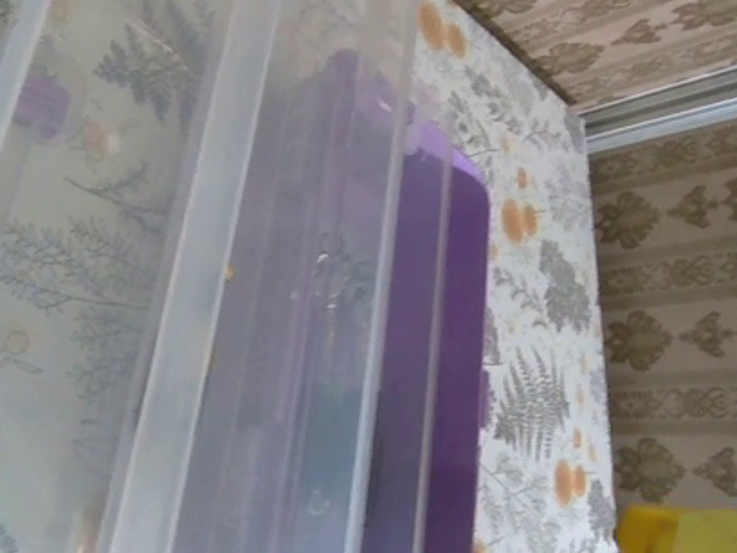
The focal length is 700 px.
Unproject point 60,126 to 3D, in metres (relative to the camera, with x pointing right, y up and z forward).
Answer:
(-0.125, 0.061, 0.276)

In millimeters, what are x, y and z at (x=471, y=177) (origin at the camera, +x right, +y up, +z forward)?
(60, 58, 423)

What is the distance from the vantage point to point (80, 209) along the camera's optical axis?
27.8cm

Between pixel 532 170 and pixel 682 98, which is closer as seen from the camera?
pixel 532 170

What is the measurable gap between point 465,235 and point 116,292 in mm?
211

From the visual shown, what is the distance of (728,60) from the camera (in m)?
0.762

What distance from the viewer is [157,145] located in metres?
0.316

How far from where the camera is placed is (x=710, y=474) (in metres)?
0.745

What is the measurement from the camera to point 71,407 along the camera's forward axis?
0.262m

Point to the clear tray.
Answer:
[175,312]

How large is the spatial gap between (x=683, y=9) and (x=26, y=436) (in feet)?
2.184

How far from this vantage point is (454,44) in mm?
586

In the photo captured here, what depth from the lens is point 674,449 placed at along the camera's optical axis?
76.9 cm

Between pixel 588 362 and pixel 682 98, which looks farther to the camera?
pixel 682 98

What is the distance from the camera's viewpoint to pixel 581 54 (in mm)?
739

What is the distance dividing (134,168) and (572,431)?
51.3cm

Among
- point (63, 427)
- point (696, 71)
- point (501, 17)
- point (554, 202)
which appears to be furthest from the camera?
point (696, 71)

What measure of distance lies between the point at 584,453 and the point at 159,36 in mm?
558
